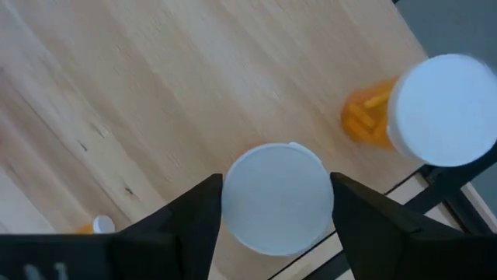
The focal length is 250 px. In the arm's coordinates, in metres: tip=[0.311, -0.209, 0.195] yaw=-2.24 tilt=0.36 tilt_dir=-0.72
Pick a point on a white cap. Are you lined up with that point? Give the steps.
White cap: pixel (276, 199)
Spot straight below the gripper: (276, 184)
Error right in the picture ≈ -0.002 m
Error up in the picture ≈ -0.003 m
Picture right, in the arm's axes = (cos(yaw), sin(yaw)) = (cos(-2.24), sin(-2.24)) = (-0.620, -0.784)
Picture up, in the arm's axes = (-sin(yaw), cos(yaw)) = (0.784, -0.620)
Move = error right × picture right + error up × picture up = -0.002 × (-0.620, -0.784) + (-0.003) × (0.784, -0.620) = (-0.001, 0.003) m
New position = tip + move = (0.311, -0.209) + (-0.001, 0.003) = (0.310, -0.206) m
Distance to move = √((-0.001)² + 0.003²) = 0.003 m
Lined up (within 0.02 m)? 0.003 < 0.02, so yes
